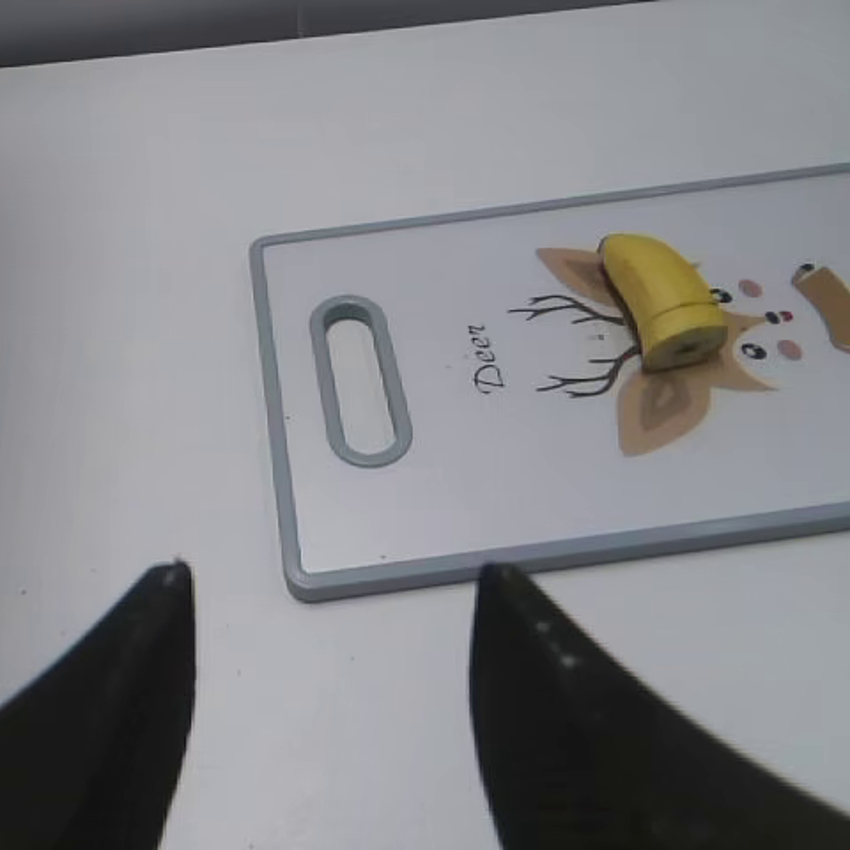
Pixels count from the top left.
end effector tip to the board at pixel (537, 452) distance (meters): 0.284
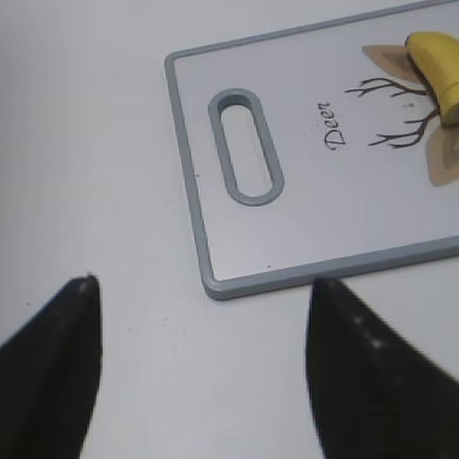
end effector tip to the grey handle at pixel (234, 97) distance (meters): 0.340
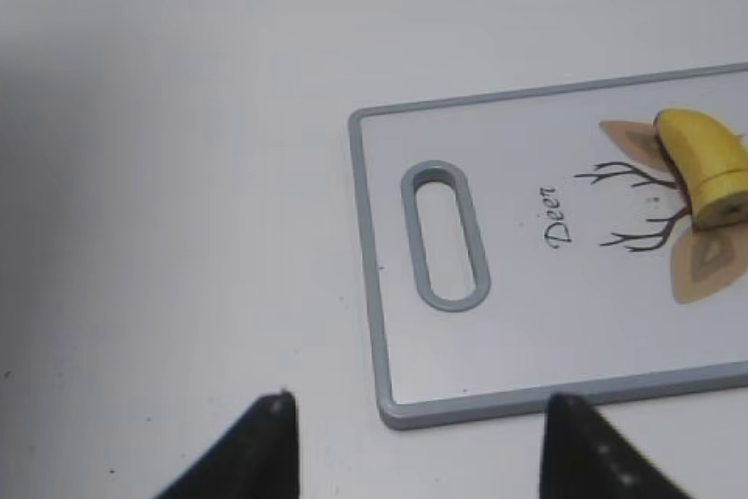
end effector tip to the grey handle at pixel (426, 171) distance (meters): 0.340
